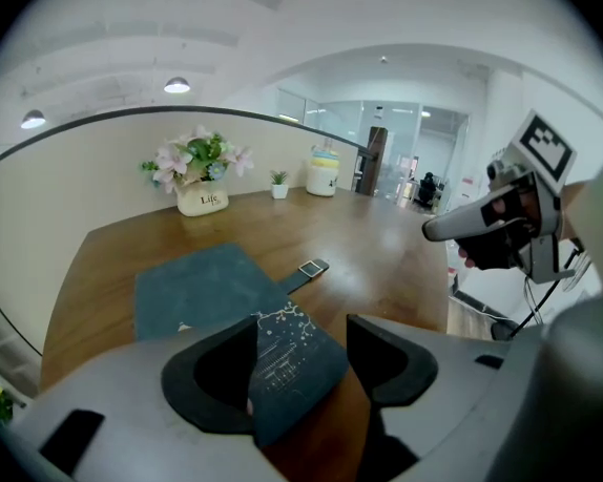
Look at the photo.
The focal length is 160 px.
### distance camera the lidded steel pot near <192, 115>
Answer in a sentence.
I don't see any lidded steel pot in this image.

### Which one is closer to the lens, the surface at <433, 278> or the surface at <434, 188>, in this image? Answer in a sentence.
Of the surface at <434, 188> and the surface at <433, 278>, the one nearer the lens is the surface at <433, 278>.

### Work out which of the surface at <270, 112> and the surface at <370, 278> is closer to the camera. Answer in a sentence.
Between the surface at <270, 112> and the surface at <370, 278>, the one more in the foreground is the surface at <370, 278>.

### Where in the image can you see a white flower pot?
<205, 200>

